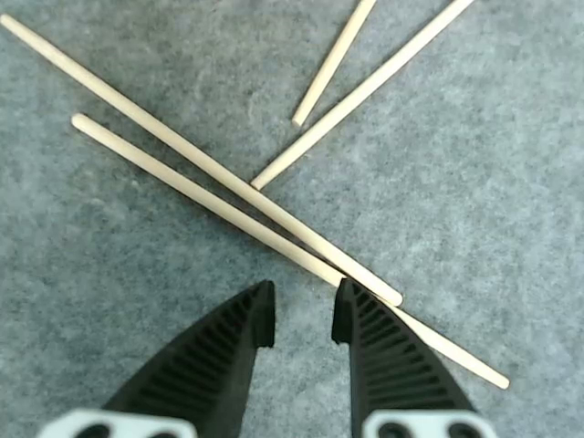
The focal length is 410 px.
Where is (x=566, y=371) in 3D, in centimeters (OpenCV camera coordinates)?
(10.2, 5.9, 15.8)

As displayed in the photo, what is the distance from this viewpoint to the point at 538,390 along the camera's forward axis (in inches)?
6.17

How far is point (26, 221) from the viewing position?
158mm

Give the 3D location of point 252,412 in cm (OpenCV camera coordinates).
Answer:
(-1.8, 7.0, 15.0)

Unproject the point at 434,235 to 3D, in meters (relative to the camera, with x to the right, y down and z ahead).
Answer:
(0.052, 0.006, 0.162)

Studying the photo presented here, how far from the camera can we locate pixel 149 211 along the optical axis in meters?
0.161

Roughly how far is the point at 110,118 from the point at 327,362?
0.129m

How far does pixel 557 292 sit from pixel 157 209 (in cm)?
16.0

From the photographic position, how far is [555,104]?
0.571 feet

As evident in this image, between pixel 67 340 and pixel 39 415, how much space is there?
1.08 inches

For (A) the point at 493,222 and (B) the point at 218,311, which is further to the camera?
(A) the point at 493,222

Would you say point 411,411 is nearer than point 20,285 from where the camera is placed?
Yes

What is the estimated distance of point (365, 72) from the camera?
0.565 feet

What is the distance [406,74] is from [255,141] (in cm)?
6.9

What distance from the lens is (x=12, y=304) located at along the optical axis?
153 millimetres

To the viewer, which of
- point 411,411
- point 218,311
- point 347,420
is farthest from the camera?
point 347,420

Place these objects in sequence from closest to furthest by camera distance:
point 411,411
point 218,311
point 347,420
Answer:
1. point 411,411
2. point 218,311
3. point 347,420

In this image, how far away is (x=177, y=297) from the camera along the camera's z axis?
156mm

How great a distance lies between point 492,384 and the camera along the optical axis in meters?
0.156

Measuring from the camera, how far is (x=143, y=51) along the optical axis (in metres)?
0.173

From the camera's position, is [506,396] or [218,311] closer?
[218,311]

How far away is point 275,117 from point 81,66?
0.271ft

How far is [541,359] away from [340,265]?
0.085m
